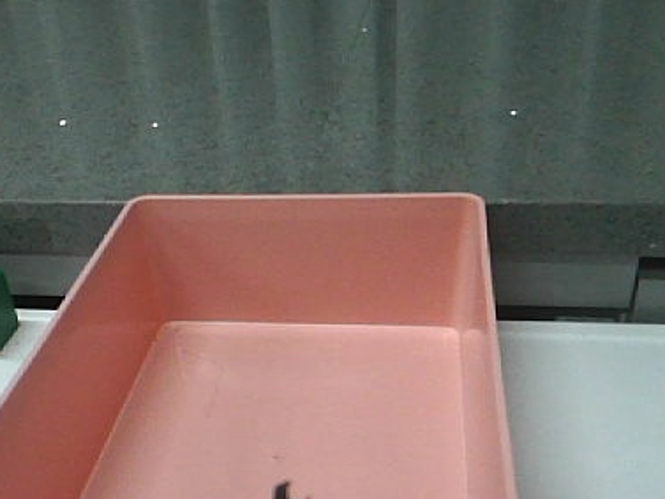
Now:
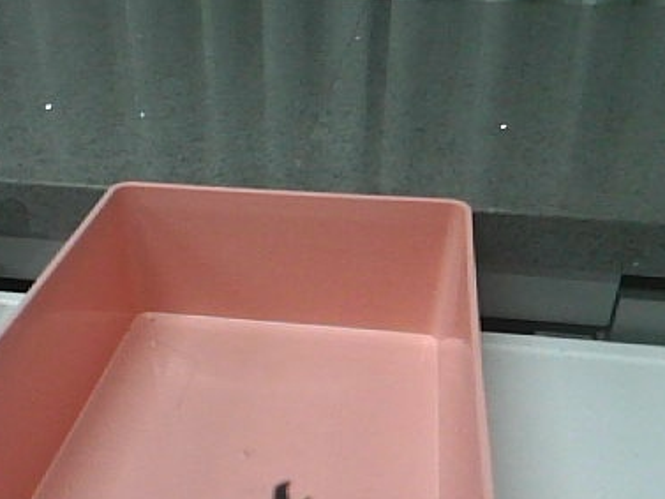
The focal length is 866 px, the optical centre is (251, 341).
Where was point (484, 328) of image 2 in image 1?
[502, 318]
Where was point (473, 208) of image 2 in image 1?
[486, 200]
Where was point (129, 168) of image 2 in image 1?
[146, 180]
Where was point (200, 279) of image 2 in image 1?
[221, 286]
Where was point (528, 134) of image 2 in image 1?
[539, 120]
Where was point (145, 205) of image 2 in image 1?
[163, 218]
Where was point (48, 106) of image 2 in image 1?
[63, 122]
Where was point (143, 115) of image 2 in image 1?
[156, 125]
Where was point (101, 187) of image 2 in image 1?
[119, 202]
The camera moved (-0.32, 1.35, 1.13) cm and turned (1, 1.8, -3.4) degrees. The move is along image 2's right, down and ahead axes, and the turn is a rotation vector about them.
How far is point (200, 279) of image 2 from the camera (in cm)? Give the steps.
In image 1: (221, 286)
Lens distortion: small
Corrected for the turn = (221, 286) rotated by (-1, -1.8, 3.4) degrees = (197, 299)
Shift in y = 299 - 279 = 20 px
Pixels from centre = 299 - 341 = -42 px
Depth = (focal length * move down - pixels from centre * move ahead) / shift = (866 * 1.35 - (-42) * 1.13) / 20 = (1169.1 - (-47.46)) / 20 = 1216.56 / 20 = 60.8 cm
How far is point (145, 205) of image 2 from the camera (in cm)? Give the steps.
In image 1: (163, 218)
Lens distortion: small
Corrected for the turn = (163, 218) rotated by (-1, -1.8, 3.4) degrees = (143, 227)
Shift in y = 227 - 205 = 22 px
Pixels from centre = 227 - 341 = -114 px
Depth = (focal length * move down - pixels from centre * move ahead) / shift = (866 * 1.35 - (-114) * 1.13) / 22 = (1169.1 - (-128.82)) / 22 = 1297.92 / 22 = 59.0 cm
